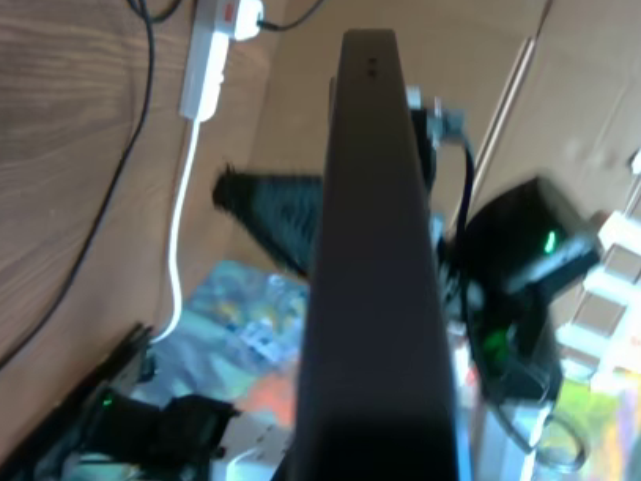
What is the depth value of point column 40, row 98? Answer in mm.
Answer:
364
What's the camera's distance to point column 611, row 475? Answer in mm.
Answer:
1145
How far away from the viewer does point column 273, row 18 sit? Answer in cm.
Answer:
86.5
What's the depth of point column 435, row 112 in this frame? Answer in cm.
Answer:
29.7
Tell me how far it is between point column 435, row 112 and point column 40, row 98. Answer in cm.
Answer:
26.5
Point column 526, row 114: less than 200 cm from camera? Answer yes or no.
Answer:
Yes
